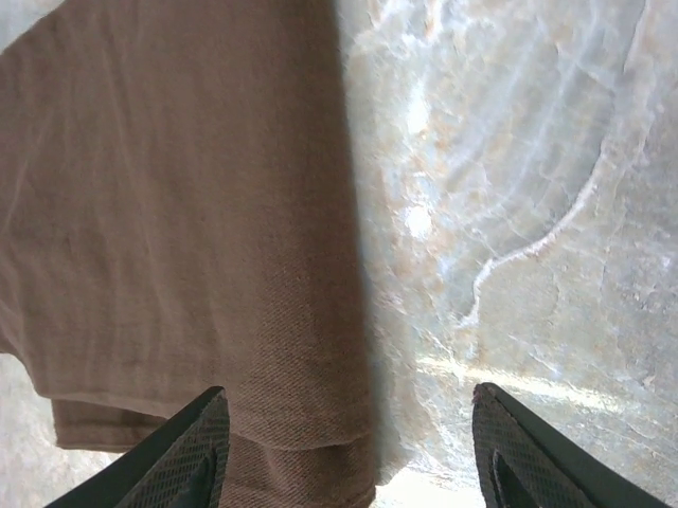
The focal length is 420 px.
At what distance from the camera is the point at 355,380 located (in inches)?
6.15

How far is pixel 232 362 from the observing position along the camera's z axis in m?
0.16

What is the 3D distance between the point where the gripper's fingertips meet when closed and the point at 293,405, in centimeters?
5.9

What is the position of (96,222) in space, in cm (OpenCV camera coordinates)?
(-13.7, -1.8, 22.9)

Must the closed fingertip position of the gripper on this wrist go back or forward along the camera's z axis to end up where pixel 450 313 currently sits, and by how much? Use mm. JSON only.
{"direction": "forward", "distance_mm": 54}

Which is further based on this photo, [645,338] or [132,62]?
[132,62]

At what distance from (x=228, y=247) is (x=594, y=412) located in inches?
5.45

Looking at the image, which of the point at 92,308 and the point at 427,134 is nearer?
the point at 427,134

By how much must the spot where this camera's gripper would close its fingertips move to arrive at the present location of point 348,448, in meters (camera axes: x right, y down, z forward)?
(0.000, 0.038, 0.063)

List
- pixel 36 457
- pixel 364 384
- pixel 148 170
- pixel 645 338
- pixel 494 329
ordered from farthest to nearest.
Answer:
pixel 36 457 → pixel 148 170 → pixel 364 384 → pixel 494 329 → pixel 645 338

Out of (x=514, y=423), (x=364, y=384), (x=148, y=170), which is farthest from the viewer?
(x=148, y=170)

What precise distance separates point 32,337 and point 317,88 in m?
0.23

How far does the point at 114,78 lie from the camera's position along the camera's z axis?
0.21 m

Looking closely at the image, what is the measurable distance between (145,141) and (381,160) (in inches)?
4.61

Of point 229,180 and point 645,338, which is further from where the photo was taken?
point 229,180

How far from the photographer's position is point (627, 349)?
0.12 meters

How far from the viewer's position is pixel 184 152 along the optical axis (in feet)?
0.60

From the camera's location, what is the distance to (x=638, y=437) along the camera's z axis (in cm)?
11.8

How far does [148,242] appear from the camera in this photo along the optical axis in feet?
0.65

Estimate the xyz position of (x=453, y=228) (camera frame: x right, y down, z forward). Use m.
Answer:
(0.038, -0.009, 0.145)

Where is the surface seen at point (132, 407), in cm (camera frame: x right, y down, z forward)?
(-10.9, 7.9, 21.3)

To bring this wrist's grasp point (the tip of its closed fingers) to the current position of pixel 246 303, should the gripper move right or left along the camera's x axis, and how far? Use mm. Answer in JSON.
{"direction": "left", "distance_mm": 39}

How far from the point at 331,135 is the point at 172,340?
117 mm

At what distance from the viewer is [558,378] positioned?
129 millimetres

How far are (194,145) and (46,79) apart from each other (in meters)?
0.14

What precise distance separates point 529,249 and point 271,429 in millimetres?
108

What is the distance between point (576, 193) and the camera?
0.392 feet
